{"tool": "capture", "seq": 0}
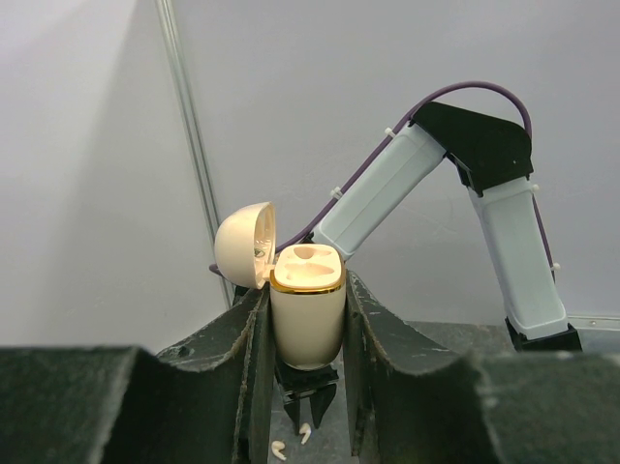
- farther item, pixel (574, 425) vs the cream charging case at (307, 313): The cream charging case at (307, 313)
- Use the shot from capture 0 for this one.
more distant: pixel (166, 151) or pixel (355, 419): Pixel (166, 151)
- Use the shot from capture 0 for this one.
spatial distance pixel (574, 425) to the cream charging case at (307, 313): 79 mm
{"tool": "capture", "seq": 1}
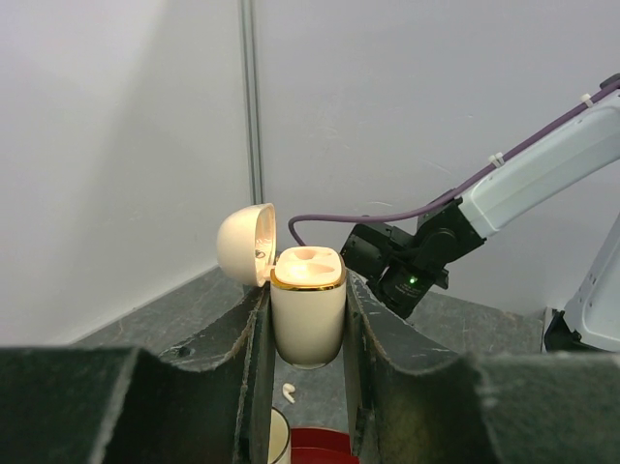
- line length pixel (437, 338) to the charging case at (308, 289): 635 mm
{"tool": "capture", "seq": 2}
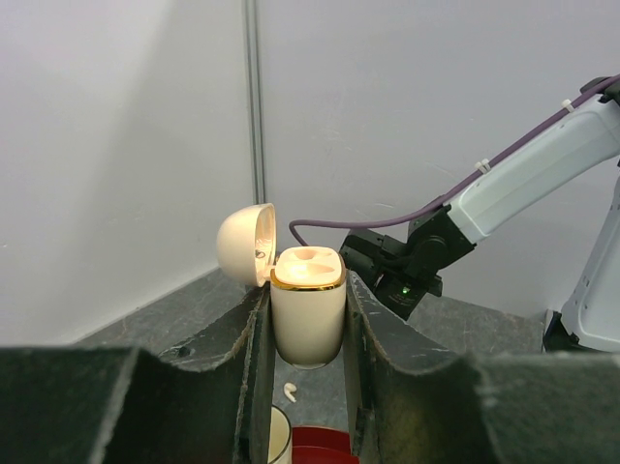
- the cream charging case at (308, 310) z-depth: 104 mm
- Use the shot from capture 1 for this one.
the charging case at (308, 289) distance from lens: 103 mm
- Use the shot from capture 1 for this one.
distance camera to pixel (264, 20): 880 mm
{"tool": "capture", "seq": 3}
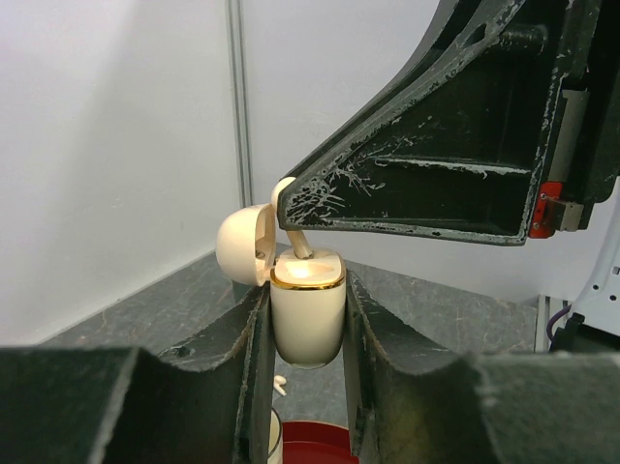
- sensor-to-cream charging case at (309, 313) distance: 105 mm
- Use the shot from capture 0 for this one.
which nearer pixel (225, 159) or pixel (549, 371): Pixel (549, 371)
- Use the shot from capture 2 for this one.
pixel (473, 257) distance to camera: 810 mm
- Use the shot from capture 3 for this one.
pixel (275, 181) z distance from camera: 981 mm
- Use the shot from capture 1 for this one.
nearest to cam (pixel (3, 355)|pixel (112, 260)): Pixel (3, 355)
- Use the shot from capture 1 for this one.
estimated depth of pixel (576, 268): 709 mm
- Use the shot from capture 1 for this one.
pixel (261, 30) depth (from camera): 892 mm
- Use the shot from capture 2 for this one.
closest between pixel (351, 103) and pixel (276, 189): Pixel (351, 103)
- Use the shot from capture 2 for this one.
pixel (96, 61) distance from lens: 636 mm
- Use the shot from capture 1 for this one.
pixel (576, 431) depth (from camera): 30 mm
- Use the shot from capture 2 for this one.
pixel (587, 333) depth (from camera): 420 mm
